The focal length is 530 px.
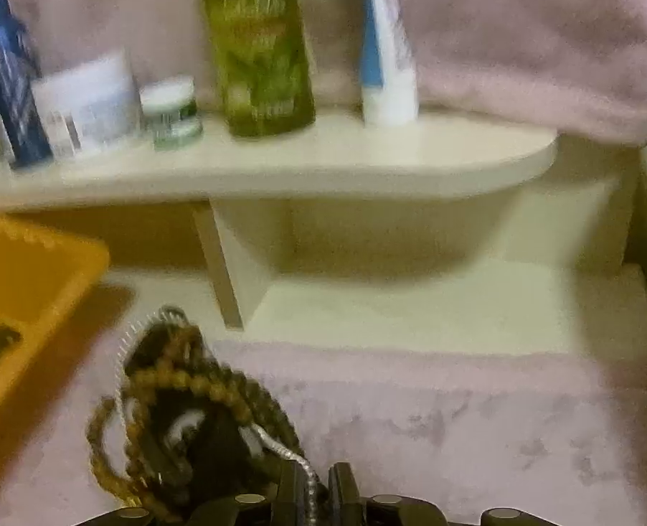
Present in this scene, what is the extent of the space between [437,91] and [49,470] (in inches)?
10.75

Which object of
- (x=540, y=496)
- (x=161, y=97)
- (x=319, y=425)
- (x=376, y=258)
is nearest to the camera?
(x=540, y=496)

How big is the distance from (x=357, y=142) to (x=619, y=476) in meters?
0.189

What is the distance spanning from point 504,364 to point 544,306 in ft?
0.206

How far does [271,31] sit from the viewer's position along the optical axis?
0.246 meters

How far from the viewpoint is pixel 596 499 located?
0.177 m

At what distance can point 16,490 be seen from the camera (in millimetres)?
214

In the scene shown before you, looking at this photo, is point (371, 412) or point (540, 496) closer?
point (540, 496)

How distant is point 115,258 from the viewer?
40.8 centimetres

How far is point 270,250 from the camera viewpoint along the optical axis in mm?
337

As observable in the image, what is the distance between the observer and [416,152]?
0.236 metres

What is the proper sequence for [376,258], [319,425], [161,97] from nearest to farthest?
[319,425]
[161,97]
[376,258]

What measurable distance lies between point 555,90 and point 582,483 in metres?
0.188

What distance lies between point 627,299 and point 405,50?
0.191 metres

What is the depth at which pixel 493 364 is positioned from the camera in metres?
0.250

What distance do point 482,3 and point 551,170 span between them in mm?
105

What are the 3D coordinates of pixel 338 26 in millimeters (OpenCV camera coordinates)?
(9, -128, 272)

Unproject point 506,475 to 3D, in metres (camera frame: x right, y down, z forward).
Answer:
(0.074, 0.083, 0.195)

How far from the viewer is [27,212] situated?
35.1 cm

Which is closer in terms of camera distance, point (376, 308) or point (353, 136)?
point (353, 136)

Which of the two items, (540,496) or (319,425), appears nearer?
(540,496)

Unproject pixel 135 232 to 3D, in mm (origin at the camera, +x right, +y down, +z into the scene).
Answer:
(-145, -27, 404)

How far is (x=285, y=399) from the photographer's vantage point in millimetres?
248
